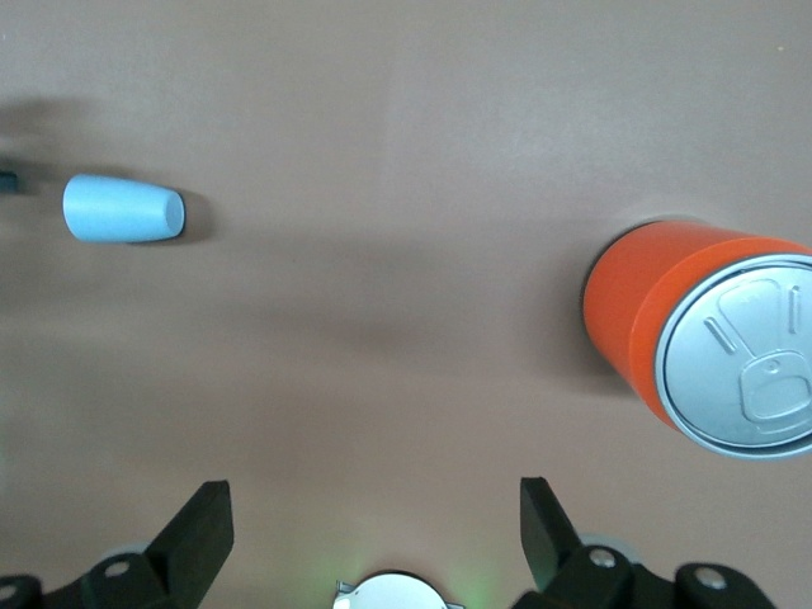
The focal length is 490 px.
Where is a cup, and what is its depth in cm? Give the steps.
Position in the image: (122, 208)
Edge pixels: (121, 243), (126, 179)
Size in the image = √((126 − 121)² + (243 − 179)²) = 64 px
Physical size ≈ 7.4 cm
Distance from the camera = focal length × physical size ÷ size in the image = 490 × 7.4 ÷ 64 = 56.7 cm
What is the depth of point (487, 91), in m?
0.528
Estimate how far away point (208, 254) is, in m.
0.613
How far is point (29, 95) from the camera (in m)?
0.585
